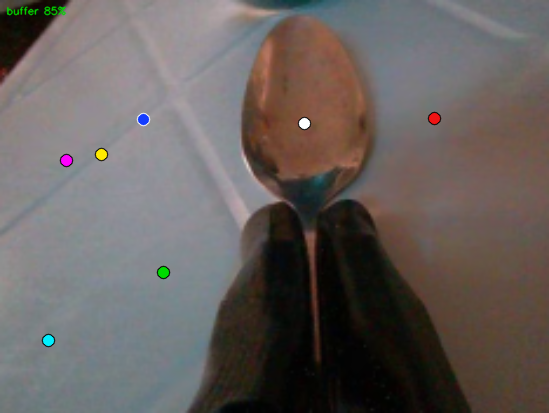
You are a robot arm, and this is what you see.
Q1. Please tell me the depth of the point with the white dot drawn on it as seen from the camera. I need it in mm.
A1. Depth: 117 millimeters.

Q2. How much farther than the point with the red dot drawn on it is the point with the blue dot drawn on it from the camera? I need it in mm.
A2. Around 58 millimeters deeper.

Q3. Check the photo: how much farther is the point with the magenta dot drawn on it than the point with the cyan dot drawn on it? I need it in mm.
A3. By about 50 millimeters.

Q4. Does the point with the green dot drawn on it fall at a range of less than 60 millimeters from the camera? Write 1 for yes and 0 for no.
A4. 0

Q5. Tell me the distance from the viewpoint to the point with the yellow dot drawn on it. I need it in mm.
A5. Roughly 168 millimeters from the viewpoint.

